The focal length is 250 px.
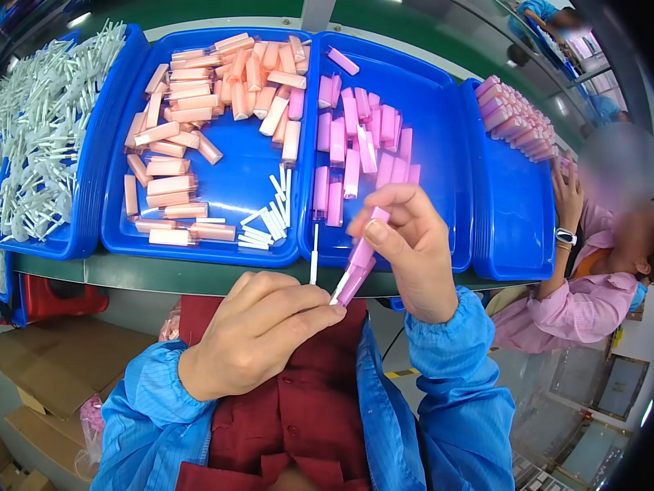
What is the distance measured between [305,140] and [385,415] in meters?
0.292

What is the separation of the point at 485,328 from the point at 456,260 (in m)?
0.137

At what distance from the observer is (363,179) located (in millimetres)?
281

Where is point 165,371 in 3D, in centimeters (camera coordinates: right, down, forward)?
(-15.5, 12.4, 18.3)

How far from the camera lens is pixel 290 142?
0.265 metres

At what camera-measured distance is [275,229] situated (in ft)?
0.887

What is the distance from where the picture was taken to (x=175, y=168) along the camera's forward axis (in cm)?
22.6

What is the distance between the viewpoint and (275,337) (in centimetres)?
15.1

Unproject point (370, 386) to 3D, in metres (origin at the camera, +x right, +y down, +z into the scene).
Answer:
(0.052, 0.158, 0.247)

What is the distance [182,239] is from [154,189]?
6.4cm

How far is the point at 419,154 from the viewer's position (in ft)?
1.202

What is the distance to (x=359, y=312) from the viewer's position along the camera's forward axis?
50.0cm

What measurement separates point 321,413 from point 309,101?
341mm

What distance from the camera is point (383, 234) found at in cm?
18.3

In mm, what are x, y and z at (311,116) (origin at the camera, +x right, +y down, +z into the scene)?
(-15, -146, 256)

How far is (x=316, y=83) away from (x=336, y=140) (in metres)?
0.082

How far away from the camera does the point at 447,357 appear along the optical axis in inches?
9.42
